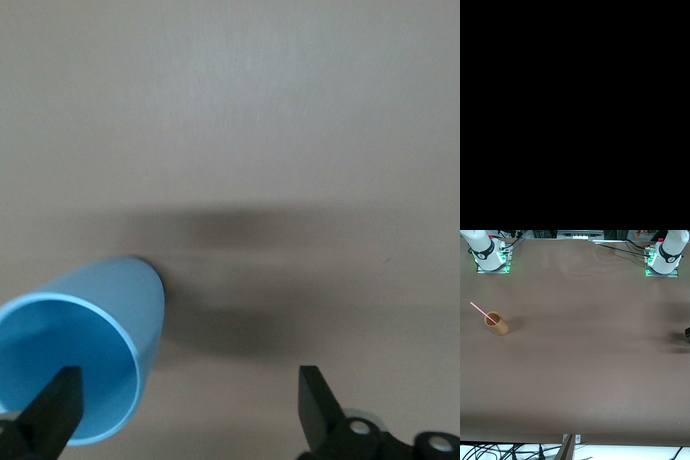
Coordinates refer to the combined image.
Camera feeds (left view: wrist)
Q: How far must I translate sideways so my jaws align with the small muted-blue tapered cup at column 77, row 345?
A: 7.7 cm left
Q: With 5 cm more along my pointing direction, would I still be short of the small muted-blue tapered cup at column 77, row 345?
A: yes
